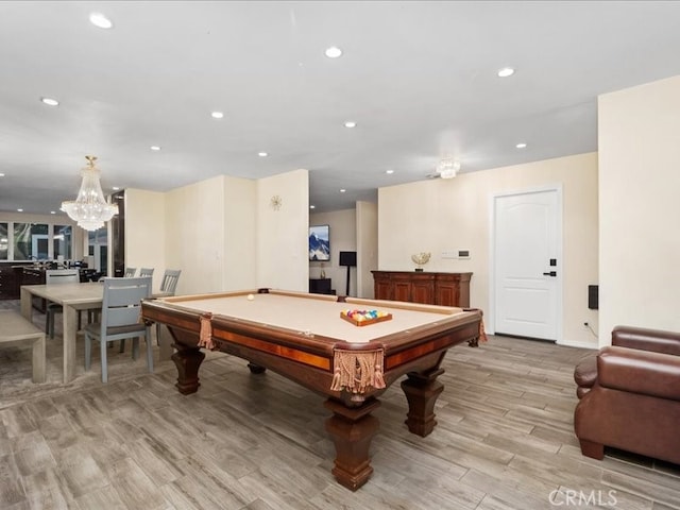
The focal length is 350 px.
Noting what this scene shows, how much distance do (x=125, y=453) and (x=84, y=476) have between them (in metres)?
0.24

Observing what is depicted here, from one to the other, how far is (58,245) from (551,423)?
13.3 metres

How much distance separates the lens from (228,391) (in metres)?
3.07

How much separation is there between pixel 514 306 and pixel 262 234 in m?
4.17

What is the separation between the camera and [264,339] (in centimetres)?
187

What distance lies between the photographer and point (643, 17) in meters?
1.93

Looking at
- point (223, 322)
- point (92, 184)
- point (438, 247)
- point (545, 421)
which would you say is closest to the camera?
point (223, 322)

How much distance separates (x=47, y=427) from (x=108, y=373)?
1117mm

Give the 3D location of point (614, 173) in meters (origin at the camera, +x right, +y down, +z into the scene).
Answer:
(2.17, -0.64, 2.78)

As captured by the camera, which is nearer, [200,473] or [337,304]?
[200,473]

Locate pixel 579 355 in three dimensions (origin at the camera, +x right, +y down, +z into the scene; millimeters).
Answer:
(2867, 1201, 4211)

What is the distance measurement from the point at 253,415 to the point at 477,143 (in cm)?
369

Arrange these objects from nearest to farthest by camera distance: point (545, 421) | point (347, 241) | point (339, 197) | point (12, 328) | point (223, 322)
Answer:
point (223, 322) < point (545, 421) < point (12, 328) < point (339, 197) < point (347, 241)

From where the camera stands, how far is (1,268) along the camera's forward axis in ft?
29.7

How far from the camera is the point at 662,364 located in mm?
1839

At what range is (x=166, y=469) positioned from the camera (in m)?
1.95

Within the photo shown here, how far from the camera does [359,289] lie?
8.49 m

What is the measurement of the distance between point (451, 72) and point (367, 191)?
15.5ft

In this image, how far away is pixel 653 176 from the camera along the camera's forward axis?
2631 millimetres

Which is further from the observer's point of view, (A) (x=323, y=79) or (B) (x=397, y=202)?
(B) (x=397, y=202)

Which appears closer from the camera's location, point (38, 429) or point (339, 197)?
point (38, 429)

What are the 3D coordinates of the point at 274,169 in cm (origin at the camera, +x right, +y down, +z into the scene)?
(-101, -132, 541)

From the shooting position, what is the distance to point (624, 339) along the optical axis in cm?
246
